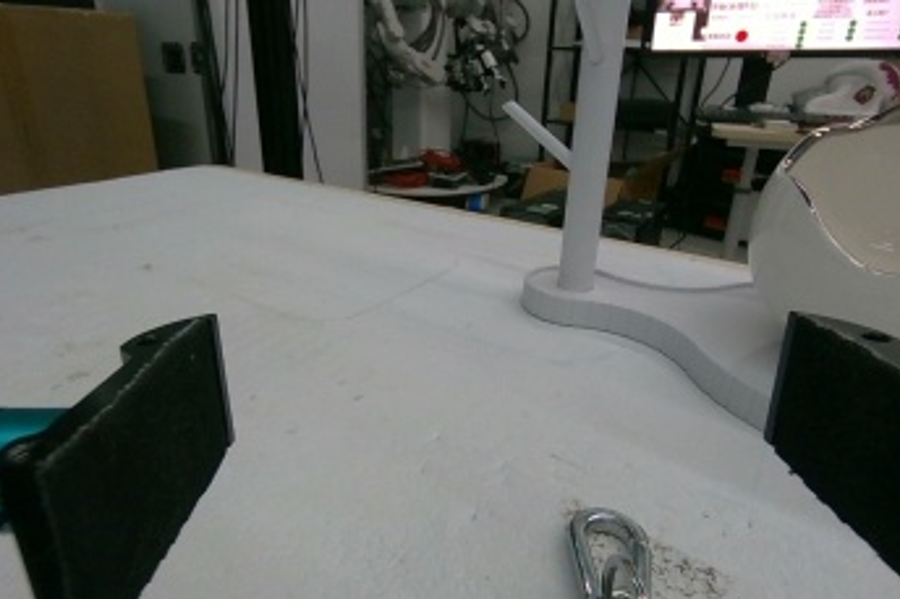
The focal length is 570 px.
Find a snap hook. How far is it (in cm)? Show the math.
Pixel: (608, 563)
Endpoints: (577, 570), (650, 565)
Apparent span = √((650 − 577)² + (570 − 565)²) = 73 px
Real span ≈ 2.1 cm
Depth = focal length × real span / apparent span = 570 × 2.1 / 73 = 16.4 cm
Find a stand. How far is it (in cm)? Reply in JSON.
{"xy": [595, 171], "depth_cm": 29.7}
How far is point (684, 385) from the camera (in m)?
0.25
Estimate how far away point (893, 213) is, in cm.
26.0
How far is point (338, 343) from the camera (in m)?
0.28
